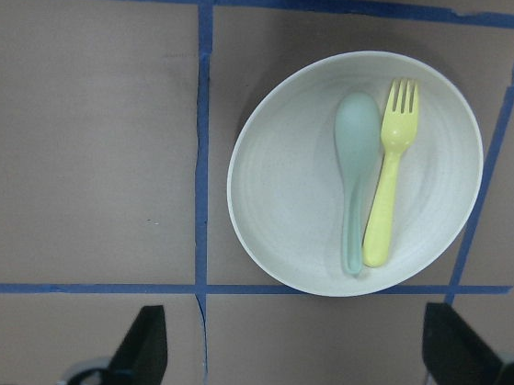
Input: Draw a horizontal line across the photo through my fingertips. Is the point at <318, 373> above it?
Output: no
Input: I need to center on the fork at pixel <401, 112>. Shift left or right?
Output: right
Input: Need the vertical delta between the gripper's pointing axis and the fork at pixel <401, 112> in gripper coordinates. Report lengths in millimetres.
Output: up by 76
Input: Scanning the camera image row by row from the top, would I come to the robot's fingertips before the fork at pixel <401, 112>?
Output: no
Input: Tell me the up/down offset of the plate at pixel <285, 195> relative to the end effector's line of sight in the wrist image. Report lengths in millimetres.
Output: up by 10
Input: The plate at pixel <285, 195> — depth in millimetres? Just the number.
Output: 353
